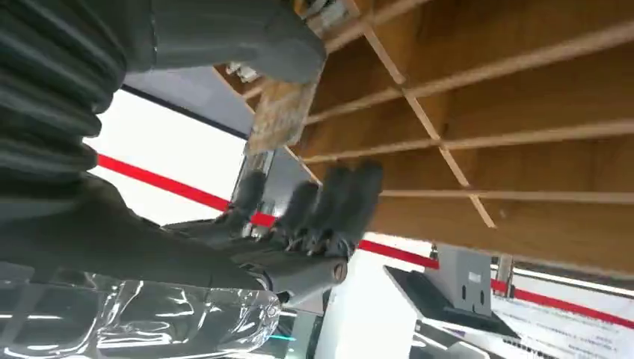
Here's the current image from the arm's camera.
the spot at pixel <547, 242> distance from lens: 0.135 meters
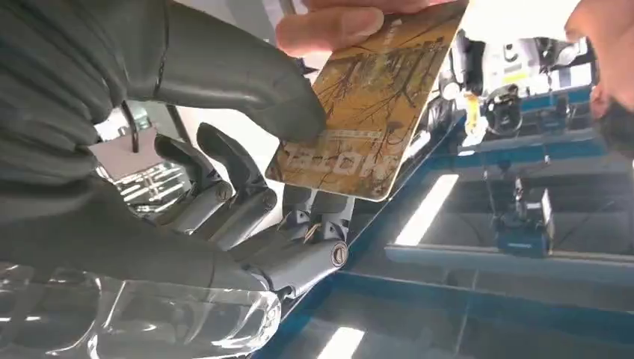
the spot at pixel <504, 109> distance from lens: 1.695 meters
